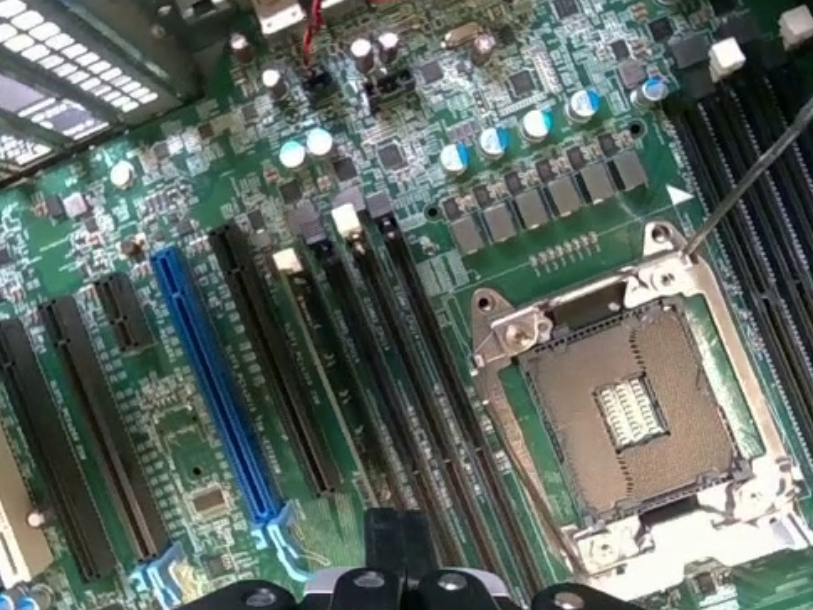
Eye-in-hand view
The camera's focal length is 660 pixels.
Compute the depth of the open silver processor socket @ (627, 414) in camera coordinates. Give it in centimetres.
Estimated at 20.2 cm.

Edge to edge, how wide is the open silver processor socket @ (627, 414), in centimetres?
That'd be about 7.8 cm.

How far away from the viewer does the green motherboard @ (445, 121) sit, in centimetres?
Somewhere near 20.7 cm.

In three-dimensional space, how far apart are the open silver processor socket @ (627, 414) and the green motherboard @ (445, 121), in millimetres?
About 107 mm.

